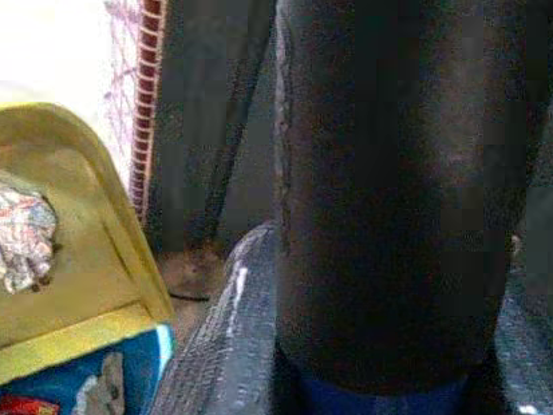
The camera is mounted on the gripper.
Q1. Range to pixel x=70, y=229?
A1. 21.7 in.

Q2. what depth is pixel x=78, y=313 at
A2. 22.7 in.

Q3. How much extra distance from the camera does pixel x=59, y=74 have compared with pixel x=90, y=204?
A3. 20.6 in.

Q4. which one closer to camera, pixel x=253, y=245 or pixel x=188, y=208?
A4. Pixel x=253, y=245.

